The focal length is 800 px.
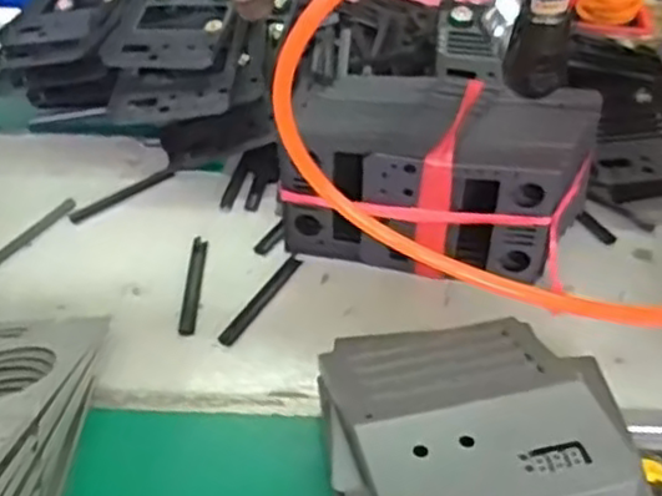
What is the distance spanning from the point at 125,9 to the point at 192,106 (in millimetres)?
199

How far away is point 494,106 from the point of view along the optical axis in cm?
85.1

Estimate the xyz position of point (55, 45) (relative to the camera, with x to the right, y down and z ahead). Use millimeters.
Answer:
(-370, -272, 1063)

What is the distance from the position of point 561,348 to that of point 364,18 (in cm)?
70.4

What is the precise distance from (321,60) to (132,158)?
306mm

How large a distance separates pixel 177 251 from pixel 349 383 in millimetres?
353

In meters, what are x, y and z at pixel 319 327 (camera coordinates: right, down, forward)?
(-0.012, 0.081, 0.818)

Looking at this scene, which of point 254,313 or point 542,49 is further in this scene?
point 254,313

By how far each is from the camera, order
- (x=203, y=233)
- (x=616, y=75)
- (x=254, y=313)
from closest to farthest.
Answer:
1. (x=254, y=313)
2. (x=203, y=233)
3. (x=616, y=75)

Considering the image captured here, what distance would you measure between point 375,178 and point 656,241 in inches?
13.33

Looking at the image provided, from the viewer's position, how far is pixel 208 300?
83.8 centimetres

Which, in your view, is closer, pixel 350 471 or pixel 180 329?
pixel 350 471

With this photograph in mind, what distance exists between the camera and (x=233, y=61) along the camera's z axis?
3.358ft

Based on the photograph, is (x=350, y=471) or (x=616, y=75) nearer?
(x=350, y=471)

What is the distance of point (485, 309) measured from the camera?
2.733 feet

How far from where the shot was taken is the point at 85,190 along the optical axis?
987mm

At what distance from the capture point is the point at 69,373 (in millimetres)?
661

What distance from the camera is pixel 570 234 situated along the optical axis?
3.042 ft

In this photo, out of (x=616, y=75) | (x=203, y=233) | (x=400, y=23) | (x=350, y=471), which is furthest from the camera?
(x=400, y=23)

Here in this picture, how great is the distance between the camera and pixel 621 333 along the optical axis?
78.8 centimetres

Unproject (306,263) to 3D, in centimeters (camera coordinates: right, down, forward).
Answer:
(-2.8, 1.7, 88.4)

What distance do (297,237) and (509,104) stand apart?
10.64 inches

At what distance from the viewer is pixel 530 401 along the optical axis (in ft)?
1.938
